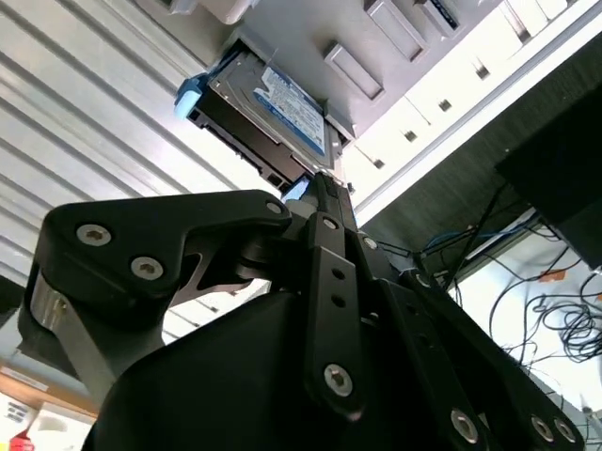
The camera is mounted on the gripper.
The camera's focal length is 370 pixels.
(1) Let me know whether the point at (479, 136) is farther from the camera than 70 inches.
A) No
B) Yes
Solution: A)
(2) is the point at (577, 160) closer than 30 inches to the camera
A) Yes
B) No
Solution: B)
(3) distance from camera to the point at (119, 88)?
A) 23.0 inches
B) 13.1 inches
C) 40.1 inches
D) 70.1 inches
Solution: B)
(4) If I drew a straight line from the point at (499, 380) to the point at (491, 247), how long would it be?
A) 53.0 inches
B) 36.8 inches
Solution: A)
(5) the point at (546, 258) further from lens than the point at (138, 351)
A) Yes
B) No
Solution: A)
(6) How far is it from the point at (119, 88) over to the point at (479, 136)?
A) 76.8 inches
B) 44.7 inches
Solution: B)
